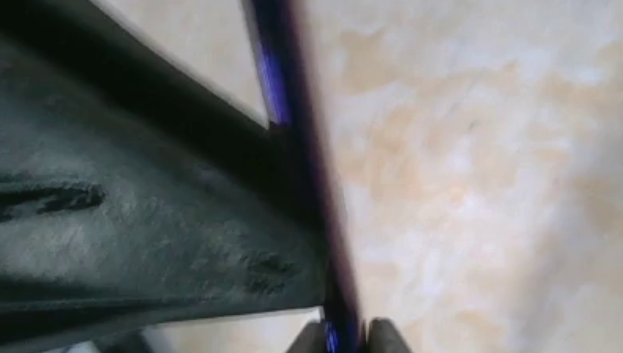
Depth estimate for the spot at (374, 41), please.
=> Close to 0.298 m.
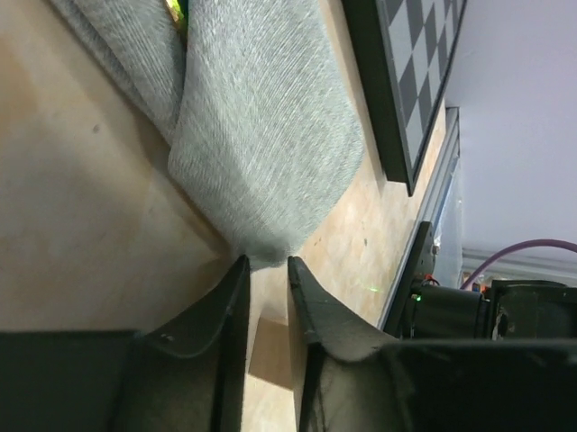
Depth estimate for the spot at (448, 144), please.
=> Close to 0.517 m.
